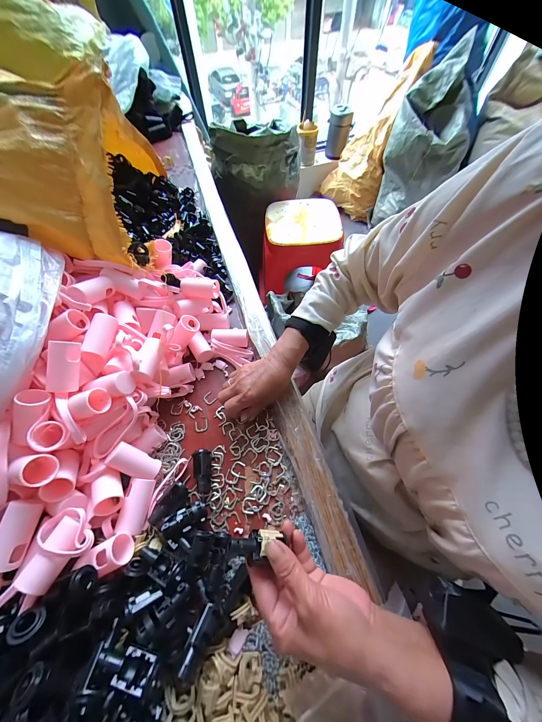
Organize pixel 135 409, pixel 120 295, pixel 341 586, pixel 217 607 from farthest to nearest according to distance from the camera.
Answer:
pixel 120 295
pixel 135 409
pixel 217 607
pixel 341 586

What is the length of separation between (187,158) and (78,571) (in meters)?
1.021

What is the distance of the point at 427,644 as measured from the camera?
0.191 m

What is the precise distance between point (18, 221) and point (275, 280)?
2.619 ft

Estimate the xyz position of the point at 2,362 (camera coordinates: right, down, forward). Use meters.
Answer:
(-0.288, 0.002, 0.266)

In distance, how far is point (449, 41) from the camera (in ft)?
3.416

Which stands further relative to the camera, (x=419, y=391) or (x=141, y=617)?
(x=141, y=617)

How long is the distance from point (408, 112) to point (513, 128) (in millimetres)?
664

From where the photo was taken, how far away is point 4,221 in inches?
13.58

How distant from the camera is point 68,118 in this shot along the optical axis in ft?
1.117

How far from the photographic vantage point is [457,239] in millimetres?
203

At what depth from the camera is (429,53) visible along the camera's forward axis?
3.486 ft

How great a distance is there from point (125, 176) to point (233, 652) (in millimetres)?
878

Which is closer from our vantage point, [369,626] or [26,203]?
[369,626]

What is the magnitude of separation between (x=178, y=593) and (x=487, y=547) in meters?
0.281

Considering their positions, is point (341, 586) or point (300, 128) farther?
point (300, 128)

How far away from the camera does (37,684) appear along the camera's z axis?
0.687 feet

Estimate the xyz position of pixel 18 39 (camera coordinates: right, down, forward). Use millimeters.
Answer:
(-612, -778, 600)

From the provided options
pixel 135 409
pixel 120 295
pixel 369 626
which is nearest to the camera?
pixel 369 626

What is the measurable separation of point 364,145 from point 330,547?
69.09 inches

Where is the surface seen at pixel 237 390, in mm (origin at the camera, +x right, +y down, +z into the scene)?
(-48, 42, 355)

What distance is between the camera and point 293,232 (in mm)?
912

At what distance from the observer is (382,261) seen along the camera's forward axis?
11.05 inches
